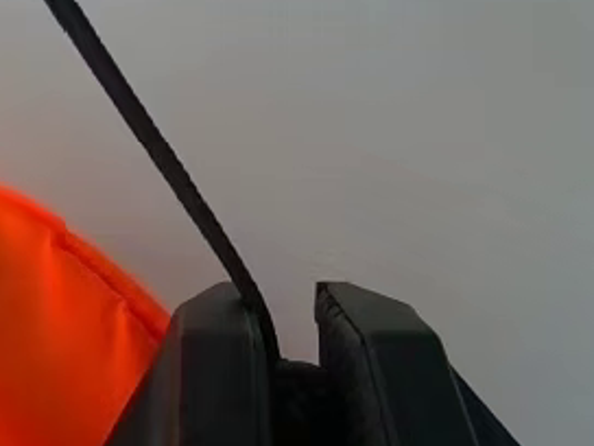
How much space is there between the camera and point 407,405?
0.070 meters

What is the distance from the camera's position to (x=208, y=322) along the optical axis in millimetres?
80

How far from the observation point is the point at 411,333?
78 millimetres

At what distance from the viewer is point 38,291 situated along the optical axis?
10.0 cm

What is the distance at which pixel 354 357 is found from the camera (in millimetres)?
76

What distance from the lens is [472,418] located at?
72mm
